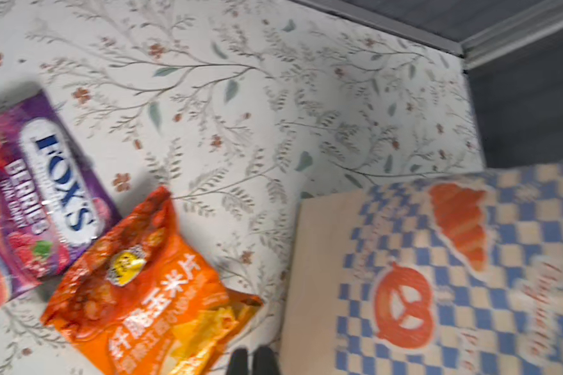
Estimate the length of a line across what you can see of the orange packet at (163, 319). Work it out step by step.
Physical size ≈ 12.6 cm
Opposite edges: (94, 244), (207, 367)
Size in the image = √((207 − 94)² + (367 − 244)²) = 167 px
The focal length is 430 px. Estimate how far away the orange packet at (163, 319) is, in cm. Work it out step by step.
Depth = focal length × physical size ÷ size in the image = 430 × 12.6 ÷ 167 = 32.4 cm
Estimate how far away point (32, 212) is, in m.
0.318
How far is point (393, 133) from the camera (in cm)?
61.5
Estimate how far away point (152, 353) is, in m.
0.325
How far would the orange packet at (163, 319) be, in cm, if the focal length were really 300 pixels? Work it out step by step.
Depth = focal length × physical size ÷ size in the image = 300 × 12.6 ÷ 167 = 22.6 cm
